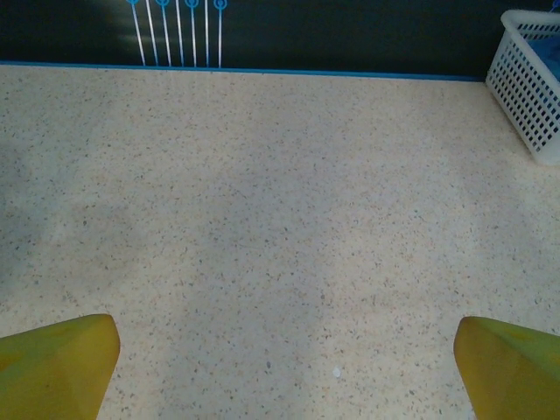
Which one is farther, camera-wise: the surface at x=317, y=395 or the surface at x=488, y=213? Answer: surface at x=488, y=213
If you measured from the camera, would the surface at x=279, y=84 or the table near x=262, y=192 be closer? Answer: table near x=262, y=192
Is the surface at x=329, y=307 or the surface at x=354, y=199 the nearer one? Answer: surface at x=329, y=307
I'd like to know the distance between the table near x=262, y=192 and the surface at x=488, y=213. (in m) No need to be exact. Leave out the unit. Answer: 0.30
